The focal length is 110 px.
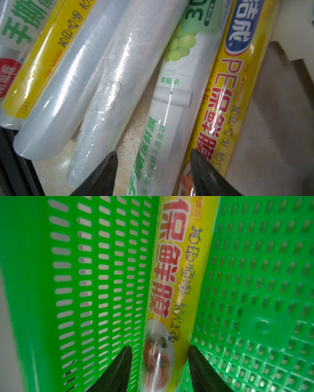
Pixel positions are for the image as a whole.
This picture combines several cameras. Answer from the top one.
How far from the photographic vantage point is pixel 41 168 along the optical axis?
16.8 cm

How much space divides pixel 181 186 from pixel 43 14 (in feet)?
0.744

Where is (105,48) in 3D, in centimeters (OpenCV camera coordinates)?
(-4.5, -4.1, 10.5)

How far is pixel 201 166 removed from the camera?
74 millimetres

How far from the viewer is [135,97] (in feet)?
0.345

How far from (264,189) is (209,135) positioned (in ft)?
0.403

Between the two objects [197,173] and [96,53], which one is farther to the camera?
[96,53]

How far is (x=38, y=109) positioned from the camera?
0.383ft

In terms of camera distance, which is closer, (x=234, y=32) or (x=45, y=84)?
(x=234, y=32)

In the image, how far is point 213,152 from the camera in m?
0.101

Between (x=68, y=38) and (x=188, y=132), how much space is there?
152 mm

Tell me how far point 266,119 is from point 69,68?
0.225 metres

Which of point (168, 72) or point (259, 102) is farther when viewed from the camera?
point (259, 102)

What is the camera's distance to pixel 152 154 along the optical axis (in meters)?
0.110

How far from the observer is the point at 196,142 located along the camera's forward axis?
0.110 m

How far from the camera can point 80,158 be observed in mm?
112

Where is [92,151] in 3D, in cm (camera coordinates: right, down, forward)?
(-6.1, 5.4, 11.0)

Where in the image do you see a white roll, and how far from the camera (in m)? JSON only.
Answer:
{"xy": [169, 110], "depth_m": 0.104}
